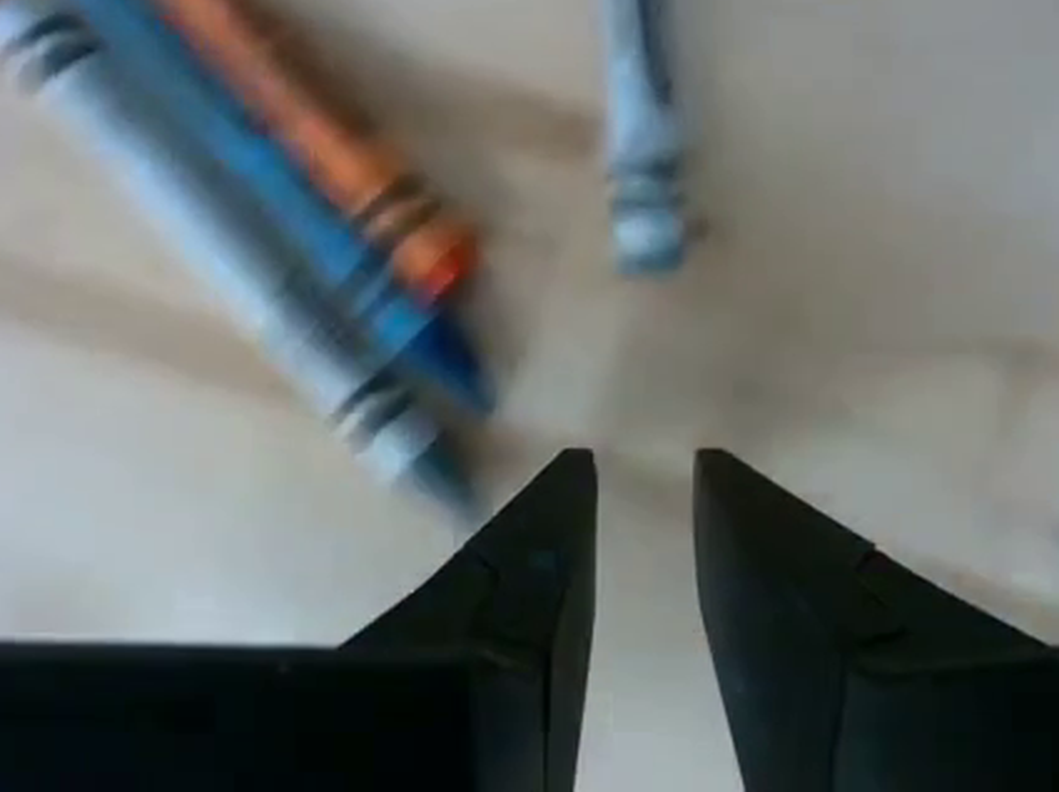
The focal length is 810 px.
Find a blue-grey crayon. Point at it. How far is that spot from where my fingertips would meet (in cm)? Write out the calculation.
Where the fingertips would meet: at (653, 491), depth ~ 11.0 cm
Blue-grey crayon: at (38, 41), depth ~ 10.1 cm
Forward = object depth - fingertip depth = 10.1 - 11.0 = -0.9 cm
Right of the fingertips ~ -7.8 cm
Down from the fingertips ~ -5.8 cm
Total distance = sqrt(forward**2 + right**2 + down**2) = sqrt((-0.9)**2 + (-7.8)**2 + (-5.8)**2) = 9.8 cm
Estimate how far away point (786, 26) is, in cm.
9.9
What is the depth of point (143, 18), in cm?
10.0
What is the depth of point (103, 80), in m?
0.102
